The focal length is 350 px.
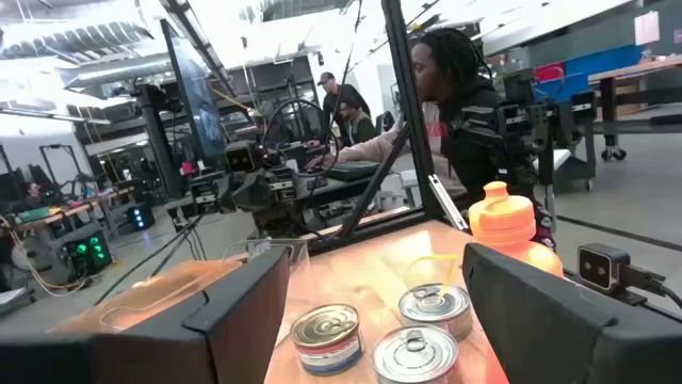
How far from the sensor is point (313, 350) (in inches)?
14.79

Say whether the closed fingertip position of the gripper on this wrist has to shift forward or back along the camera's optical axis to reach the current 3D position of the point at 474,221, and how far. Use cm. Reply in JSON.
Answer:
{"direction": "forward", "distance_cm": 15.7}

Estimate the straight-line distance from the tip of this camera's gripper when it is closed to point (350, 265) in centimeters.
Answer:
56.9

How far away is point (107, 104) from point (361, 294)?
5770 millimetres

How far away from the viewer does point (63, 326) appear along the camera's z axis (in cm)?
54.0

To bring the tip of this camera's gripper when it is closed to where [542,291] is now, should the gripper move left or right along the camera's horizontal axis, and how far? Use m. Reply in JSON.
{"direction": "right", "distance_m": 0.031}

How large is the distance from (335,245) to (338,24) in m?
4.623

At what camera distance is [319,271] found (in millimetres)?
673

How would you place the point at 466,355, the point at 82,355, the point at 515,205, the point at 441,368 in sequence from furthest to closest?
1. the point at 466,355
2. the point at 441,368
3. the point at 515,205
4. the point at 82,355

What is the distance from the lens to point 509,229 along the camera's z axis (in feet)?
0.804

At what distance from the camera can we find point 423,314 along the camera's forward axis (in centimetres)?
39.3

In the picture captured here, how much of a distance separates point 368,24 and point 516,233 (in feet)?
15.201

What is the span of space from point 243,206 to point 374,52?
13.863ft

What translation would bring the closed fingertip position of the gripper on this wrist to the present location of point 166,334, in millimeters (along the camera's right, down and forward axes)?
(-39, 4, -53)

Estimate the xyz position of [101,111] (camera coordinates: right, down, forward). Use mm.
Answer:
(-3500, -1211, 4934)

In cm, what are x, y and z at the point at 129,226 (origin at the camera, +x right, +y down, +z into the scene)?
(-318.0, 46.5, 507.7)

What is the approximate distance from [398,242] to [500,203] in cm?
47.3

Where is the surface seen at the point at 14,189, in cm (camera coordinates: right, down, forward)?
(-379.2, -6.9, 392.8)

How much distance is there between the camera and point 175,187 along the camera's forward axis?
1171mm

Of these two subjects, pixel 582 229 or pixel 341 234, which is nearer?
pixel 341 234

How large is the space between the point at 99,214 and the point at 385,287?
5.513 m

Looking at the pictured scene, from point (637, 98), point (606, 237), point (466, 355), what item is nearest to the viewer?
point (466, 355)

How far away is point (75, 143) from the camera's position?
483.2 centimetres

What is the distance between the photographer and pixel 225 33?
13.862ft

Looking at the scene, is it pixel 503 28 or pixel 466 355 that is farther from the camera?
pixel 503 28

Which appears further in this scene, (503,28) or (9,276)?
(503,28)

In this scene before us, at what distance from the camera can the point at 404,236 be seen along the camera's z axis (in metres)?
0.746
